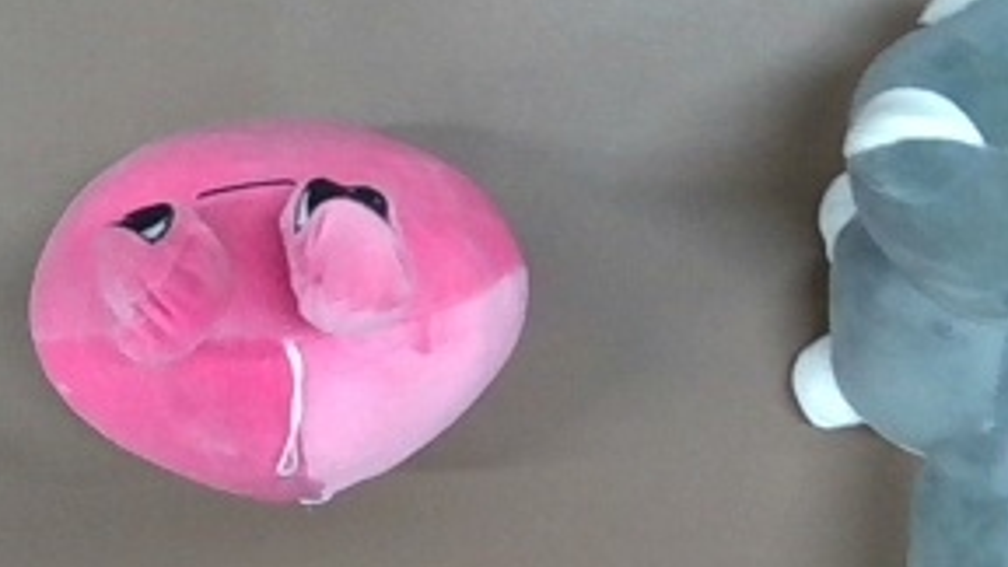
<question>Does the pink toy at (x=274, y=302) fit in 0.4 m of space side to side? (Y/N)</question>
<answer>Y</answer>
<question>What's the distance from my viewpoint to the pink toy at (x=274, y=302) in m?</question>
<answer>Around 0.447 m</answer>
